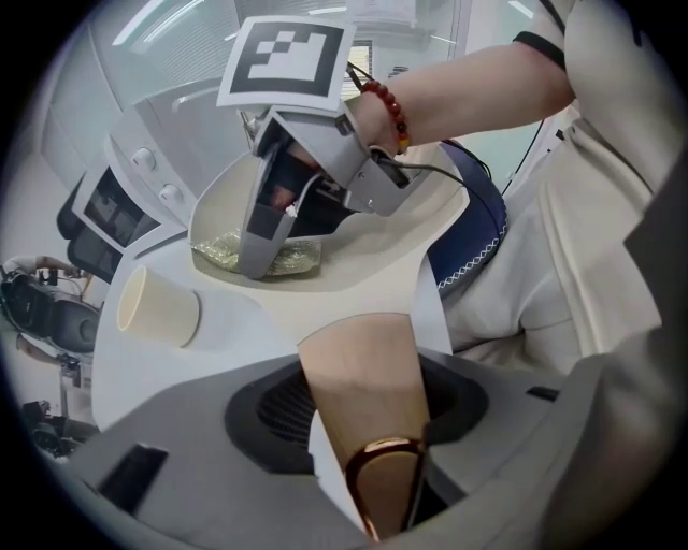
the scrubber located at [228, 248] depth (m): 0.129
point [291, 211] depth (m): 0.098
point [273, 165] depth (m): 0.079
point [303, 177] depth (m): 0.090
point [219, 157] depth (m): 0.233
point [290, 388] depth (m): 0.072
